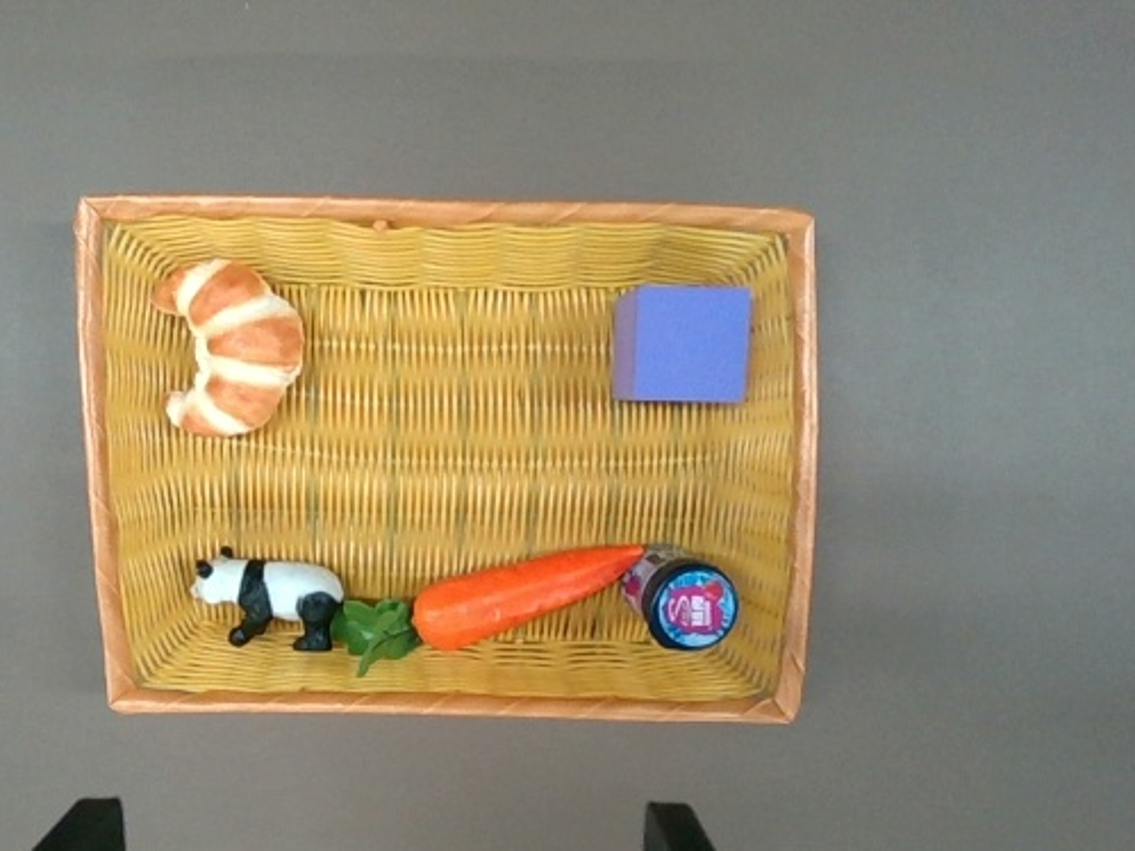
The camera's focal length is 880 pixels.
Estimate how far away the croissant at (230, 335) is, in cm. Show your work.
True span ≈ 9.5 cm
Opposite edges: (221, 261), (243, 433)
Apparent span = sqrt((243 - 221)^2 + (433 - 261)^2) = 173 px
Depth = focal length * true span / apparent span = 880 * 9.5 / 173 = 48.3 cm
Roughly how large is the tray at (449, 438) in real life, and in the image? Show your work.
True span ≈ 39.8 cm
Opposite edges: (88, 452), (816, 463)
Apparent span = sqrt((816 - 88)^2 + (463 - 452)^2) = 728 px
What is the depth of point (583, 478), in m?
0.54
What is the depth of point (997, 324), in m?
0.54
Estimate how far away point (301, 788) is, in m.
0.57
